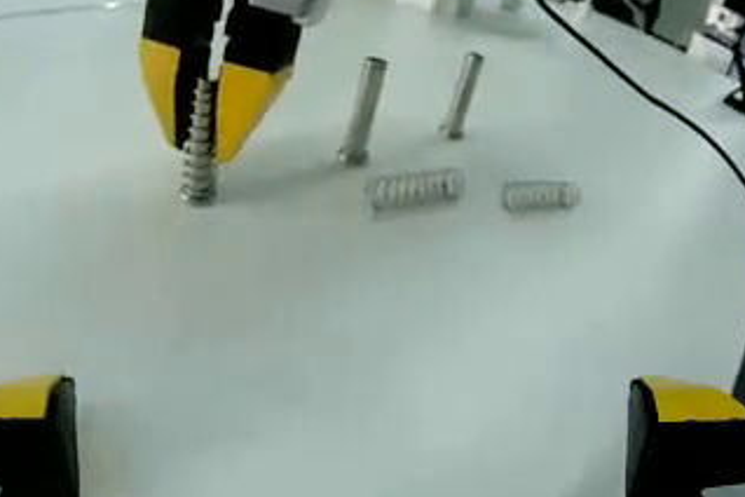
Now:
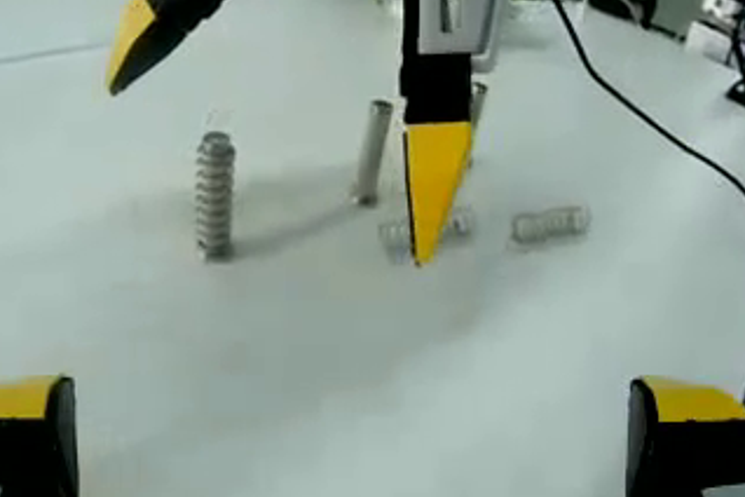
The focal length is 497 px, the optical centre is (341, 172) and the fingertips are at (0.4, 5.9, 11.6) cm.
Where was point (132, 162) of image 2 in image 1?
[124, 121]
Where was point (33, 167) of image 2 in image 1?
[26, 121]
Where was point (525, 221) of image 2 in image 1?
[515, 191]
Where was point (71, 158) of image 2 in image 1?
[64, 114]
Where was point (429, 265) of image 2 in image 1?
[417, 227]
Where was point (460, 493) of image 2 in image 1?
[448, 464]
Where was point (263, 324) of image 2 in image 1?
[248, 279]
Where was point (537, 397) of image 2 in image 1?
[526, 366]
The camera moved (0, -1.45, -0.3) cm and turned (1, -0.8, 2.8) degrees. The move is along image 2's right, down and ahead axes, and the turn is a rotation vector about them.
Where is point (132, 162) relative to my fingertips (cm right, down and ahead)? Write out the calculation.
Same point in image 1: (124, 121)
Lens distortion: too large to triangulate
Estimated depth ≈ 28.0 cm
Right of the camera ≈ -12.6 cm
Down from the camera ≈ -0.6 cm
Offset = (right, down, depth) − fingertips = (-12.6, -0.6, 28.0) − (0.4, 5.9, 11.6) = (-13.0, -6.5, 16.4) cm
Between the fingers? no
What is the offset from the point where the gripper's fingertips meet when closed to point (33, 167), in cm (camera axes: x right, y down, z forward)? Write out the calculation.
Same point in image 1: (26, 121)
Lens distortion: too large to triangulate
Estimated depth ≈ 25.9 cm
Right of the camera ≈ -18.6 cm
Down from the camera ≈ -0.3 cm
Offset = (right, down, depth) − fingertips = (-18.6, -0.3, 25.9) − (0.4, 5.9, 11.6) = (-19.0, -6.2, 14.3) cm
Between the fingers? no
